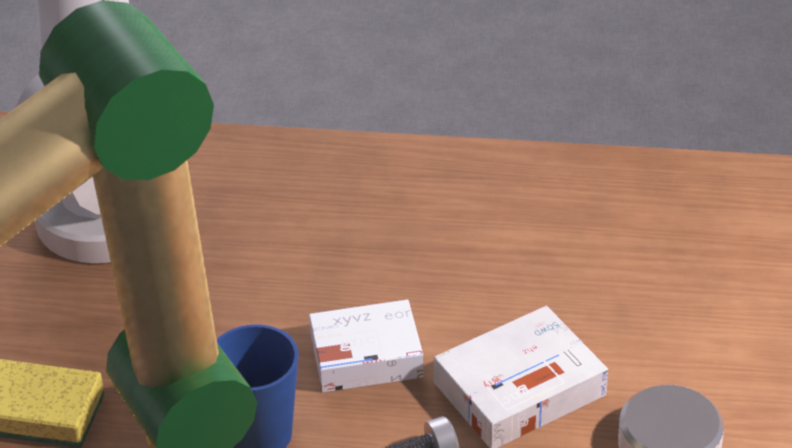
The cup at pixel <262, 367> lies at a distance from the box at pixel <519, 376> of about 0.22 meters.
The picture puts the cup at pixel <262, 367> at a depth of 1.49 meters.
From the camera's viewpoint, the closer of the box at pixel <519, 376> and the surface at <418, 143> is the box at pixel <519, 376>.
